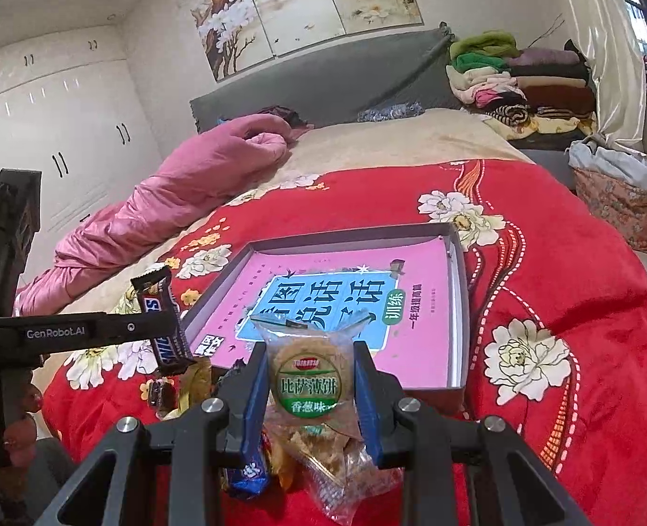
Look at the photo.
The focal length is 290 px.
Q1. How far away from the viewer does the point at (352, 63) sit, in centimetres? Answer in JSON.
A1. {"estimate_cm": 170.7}

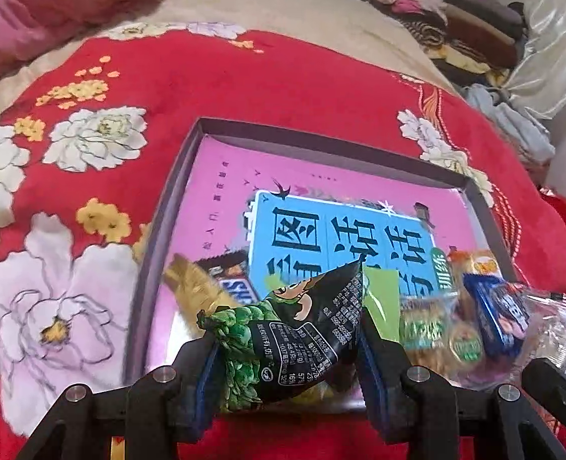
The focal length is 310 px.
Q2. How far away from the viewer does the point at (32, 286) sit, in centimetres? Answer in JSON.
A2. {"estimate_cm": 16.8}

